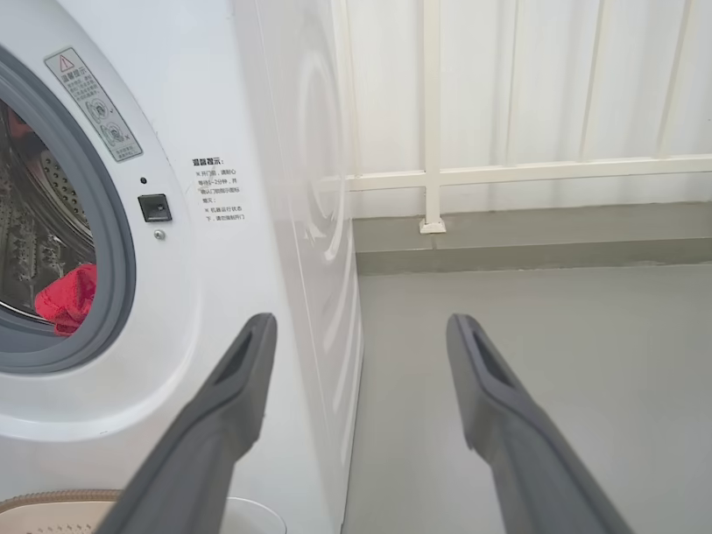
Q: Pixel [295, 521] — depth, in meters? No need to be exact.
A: 0.45
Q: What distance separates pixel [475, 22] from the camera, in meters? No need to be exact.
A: 1.04
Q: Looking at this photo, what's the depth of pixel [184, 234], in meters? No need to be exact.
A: 0.33
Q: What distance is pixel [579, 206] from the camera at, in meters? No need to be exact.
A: 1.24
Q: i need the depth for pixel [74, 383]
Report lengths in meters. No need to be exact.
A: 0.41
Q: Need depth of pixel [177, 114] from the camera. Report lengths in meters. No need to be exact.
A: 0.27
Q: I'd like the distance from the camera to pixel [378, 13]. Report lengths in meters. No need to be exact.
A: 1.04
